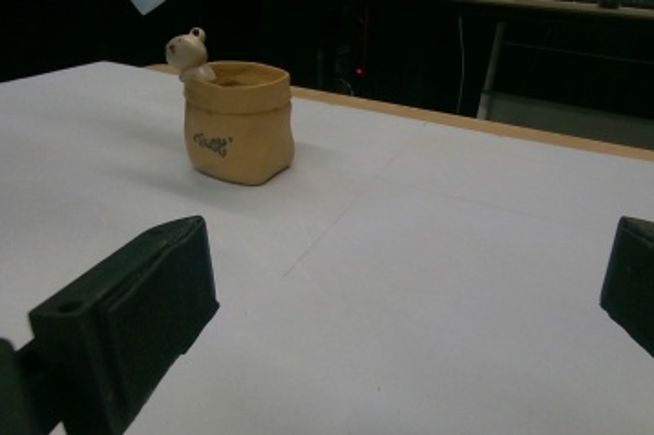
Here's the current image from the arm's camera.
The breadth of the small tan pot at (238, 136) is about 77 mm.
